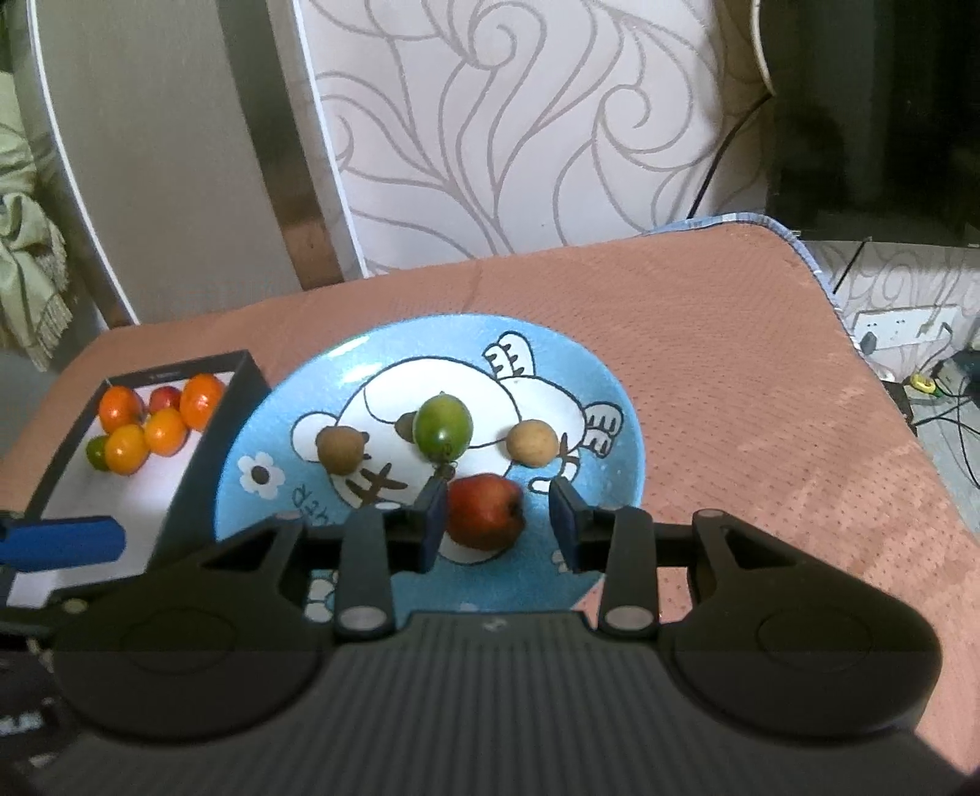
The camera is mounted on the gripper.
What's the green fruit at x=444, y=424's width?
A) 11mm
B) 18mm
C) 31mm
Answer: C)
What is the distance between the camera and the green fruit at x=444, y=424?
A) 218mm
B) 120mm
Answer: A)
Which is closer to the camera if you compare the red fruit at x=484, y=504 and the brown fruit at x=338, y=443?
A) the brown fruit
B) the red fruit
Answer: B)
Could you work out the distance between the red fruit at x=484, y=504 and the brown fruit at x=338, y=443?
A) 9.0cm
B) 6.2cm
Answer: A)
